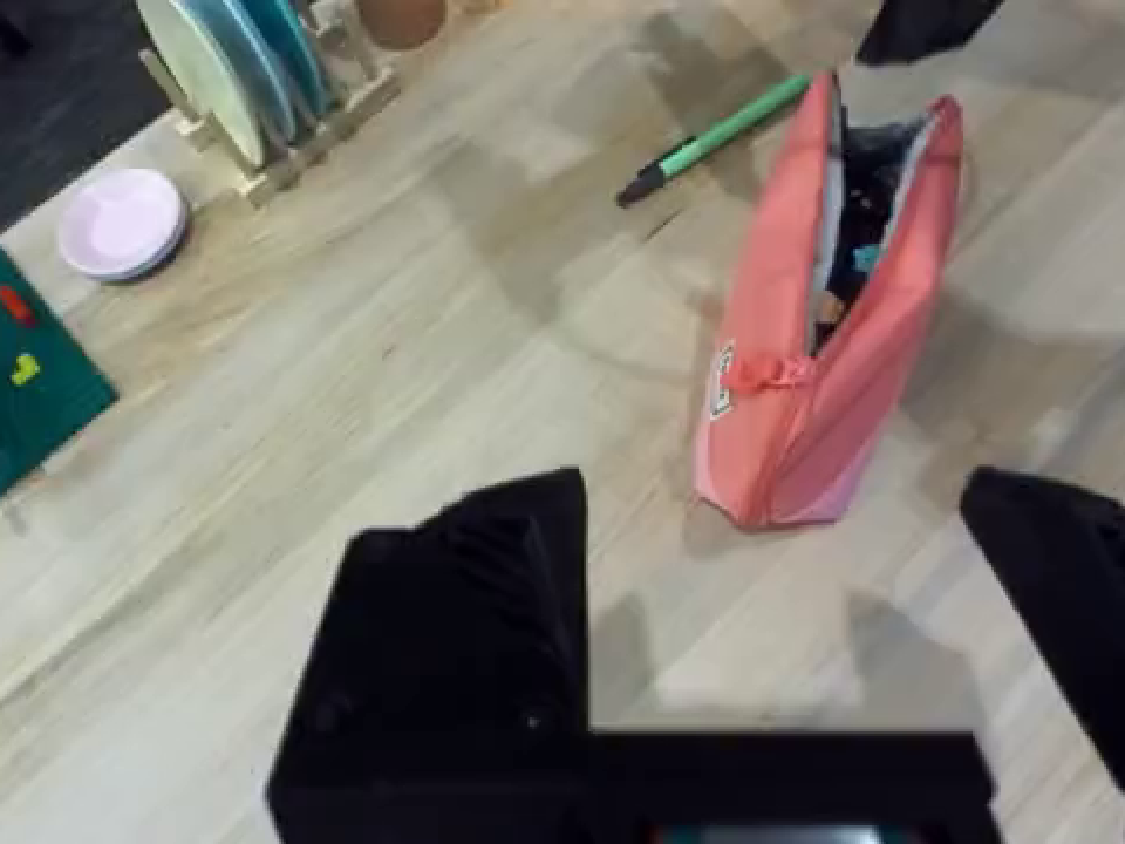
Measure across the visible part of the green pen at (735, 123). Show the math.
True size ≈ 14.1 cm
Edge pixels: (617, 199), (807, 77)
Size in pixels = √((807 − 617)² + (199 − 77)²) = 226 px
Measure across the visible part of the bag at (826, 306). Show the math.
True size ≈ 9.1 cm
Edge pixels: (736, 279), (922, 335)
Size in pixels = √((922 − 736)² + (335 − 279)²) = 194 px
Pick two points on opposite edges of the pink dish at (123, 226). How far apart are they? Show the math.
True size ≈ 7.8 cm
Edge pixels: (78, 269), (167, 180)
Size in pixels = √((167 − 78)² + (269 − 180)²) = 126 px
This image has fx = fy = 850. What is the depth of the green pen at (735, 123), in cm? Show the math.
Distance from the camera = focal length × true size ÷ size in pixels = 850 × 14.1 ÷ 226 = 53.0 cm
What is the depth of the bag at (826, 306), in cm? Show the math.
Distance from the camera = focal length × true size ÷ size in pixels = 850 × 9.1 ÷ 194 = 39.9 cm
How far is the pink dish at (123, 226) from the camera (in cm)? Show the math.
Distance from the camera = focal length × true size ÷ size in pixels = 850 × 7.8 ÷ 126 = 52.6 cm
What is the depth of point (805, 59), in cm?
53.8
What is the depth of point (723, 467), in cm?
40.4
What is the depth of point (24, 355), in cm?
51.8
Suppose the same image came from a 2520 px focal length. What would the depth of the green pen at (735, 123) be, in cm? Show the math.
Distance from the camera = focal length × true size ÷ size in pixels = 2520 × 14.1 ÷ 226 = 157.2 cm
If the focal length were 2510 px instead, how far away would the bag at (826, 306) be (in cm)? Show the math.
Distance from the camera = focal length × true size ÷ size in pixels = 2510 × 9.1 ÷ 194 = 117.7 cm
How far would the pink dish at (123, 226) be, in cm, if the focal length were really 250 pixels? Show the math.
Distance from the camera = focal length × true size ÷ size in pixels = 250 × 7.8 ÷ 126 = 15.5 cm
